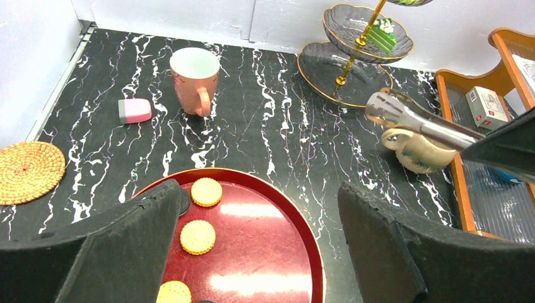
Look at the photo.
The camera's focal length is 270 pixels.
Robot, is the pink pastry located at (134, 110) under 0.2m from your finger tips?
no
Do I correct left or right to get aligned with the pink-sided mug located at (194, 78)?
left
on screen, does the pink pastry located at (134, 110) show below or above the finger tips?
above
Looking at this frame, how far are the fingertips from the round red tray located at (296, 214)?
287mm
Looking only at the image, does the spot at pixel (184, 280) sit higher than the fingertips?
no
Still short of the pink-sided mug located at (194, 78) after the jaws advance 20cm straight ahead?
yes
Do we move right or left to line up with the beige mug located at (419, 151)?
right
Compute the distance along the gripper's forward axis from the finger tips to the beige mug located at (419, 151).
233mm
